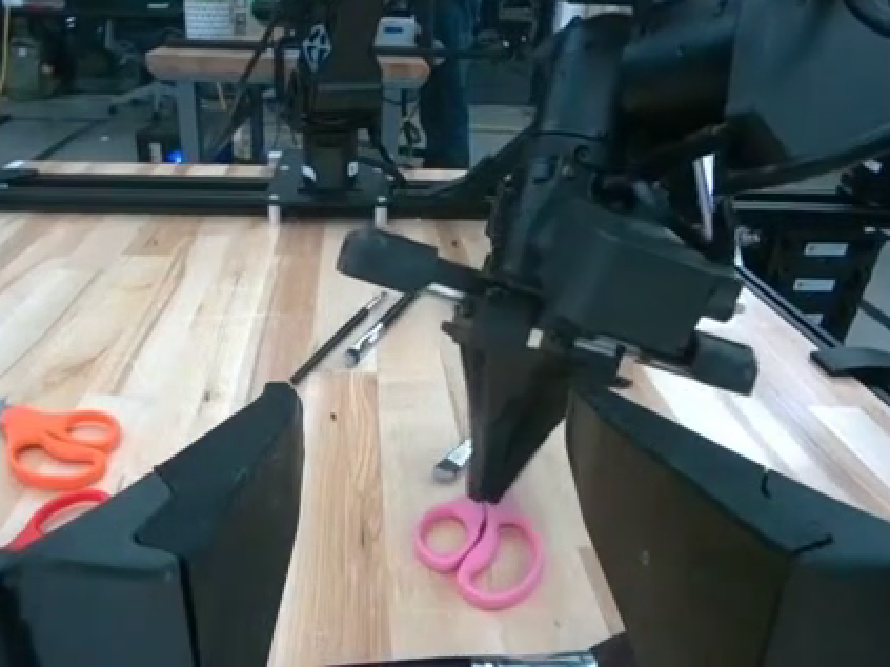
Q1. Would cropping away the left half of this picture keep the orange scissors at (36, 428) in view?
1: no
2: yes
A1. 1: no

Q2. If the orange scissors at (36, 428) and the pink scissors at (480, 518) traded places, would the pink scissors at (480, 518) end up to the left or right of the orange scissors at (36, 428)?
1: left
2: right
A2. 1: left

